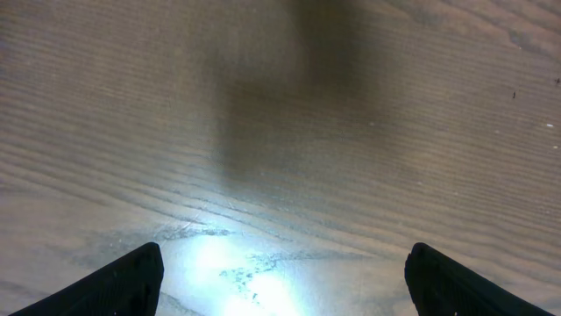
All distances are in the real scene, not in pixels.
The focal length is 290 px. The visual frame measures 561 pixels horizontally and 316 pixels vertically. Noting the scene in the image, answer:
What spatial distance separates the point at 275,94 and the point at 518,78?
0.191 meters

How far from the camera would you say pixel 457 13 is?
0.217 metres

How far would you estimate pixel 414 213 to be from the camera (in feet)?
0.713

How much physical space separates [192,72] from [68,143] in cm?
10.0

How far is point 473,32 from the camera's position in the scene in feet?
0.715

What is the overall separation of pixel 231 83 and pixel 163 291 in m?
0.159

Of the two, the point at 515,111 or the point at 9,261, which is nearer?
the point at 9,261

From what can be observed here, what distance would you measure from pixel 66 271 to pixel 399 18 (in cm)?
30.6

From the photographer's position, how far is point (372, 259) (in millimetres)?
216

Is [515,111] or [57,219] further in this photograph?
[515,111]

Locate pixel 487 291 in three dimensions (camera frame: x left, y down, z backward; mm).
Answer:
(-46, 30, -63)

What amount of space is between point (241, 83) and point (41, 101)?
14.0 centimetres

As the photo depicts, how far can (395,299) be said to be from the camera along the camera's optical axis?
8.56 inches

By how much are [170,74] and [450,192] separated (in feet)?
0.747

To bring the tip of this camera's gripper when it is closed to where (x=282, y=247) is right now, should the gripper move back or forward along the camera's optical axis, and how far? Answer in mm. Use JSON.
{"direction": "forward", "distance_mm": 116}

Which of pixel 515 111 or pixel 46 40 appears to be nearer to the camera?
pixel 46 40

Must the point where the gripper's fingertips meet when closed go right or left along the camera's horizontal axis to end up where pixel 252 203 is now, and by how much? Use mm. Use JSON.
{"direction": "left", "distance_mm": 21}

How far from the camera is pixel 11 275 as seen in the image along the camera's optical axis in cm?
19.8

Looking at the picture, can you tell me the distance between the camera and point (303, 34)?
0.686 ft

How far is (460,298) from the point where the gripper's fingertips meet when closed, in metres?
0.052

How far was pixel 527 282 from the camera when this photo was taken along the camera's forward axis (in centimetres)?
22.5

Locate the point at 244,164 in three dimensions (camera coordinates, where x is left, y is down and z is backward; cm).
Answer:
(2.8, 0.5, -20.8)

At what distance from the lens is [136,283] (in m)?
0.082

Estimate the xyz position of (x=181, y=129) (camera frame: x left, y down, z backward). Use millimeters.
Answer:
(73, -21, -204)

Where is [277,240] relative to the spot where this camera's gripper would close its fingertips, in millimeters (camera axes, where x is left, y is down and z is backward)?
(3, 27, -115)
